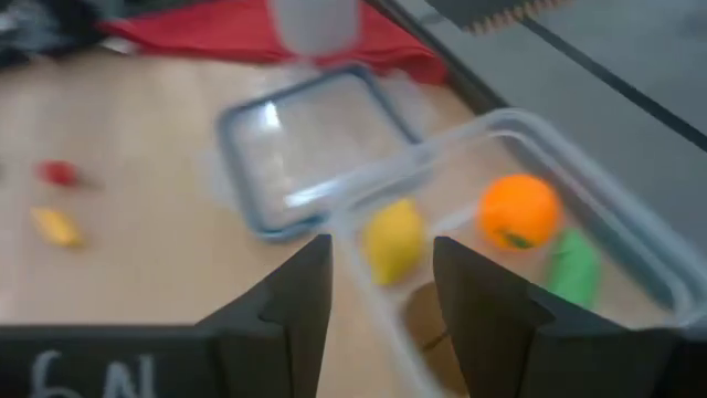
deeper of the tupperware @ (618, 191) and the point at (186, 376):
the tupperware @ (618, 191)
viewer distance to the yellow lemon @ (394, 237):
245 mm
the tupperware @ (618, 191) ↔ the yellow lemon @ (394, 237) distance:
140 mm
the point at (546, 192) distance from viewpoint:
244 mm
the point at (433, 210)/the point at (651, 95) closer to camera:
the point at (433, 210)
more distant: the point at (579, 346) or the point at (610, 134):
the point at (610, 134)
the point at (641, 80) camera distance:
1519 mm
